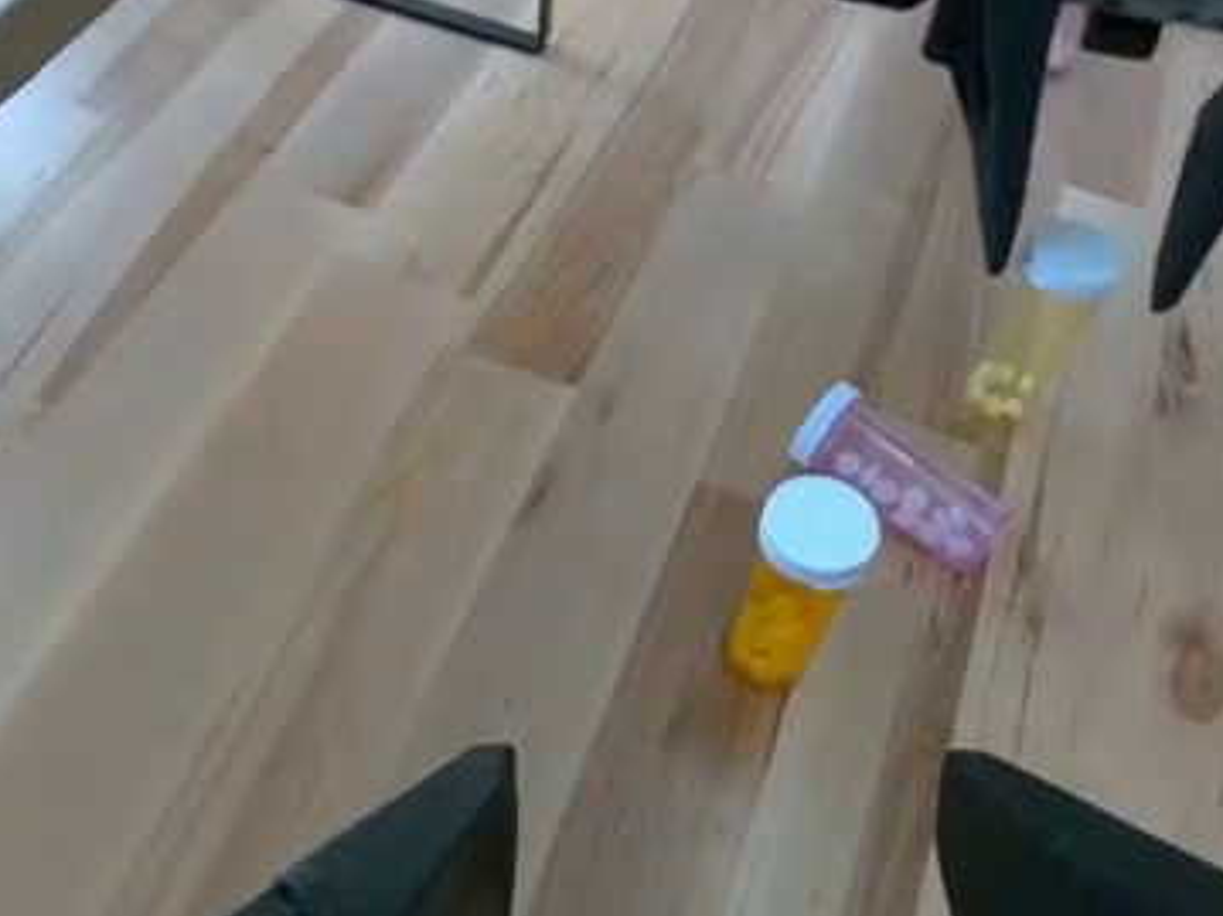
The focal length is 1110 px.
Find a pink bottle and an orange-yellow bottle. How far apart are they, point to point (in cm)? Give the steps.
Pink bottle: at (938, 512), depth ≈ 32.3 cm
Orange-yellow bottle: at (819, 515), depth ≈ 25.1 cm
Gap across the image ≈ 4.7 cm
Depth gap = 32.3 - 25.1 = 7.2 cm
Total distance = √(gap across the image² + depth gap²) = √(4.7² + 7.2²) = 8.6 cm
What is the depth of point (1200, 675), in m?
0.32
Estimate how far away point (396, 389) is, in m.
0.34
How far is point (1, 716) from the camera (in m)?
0.27
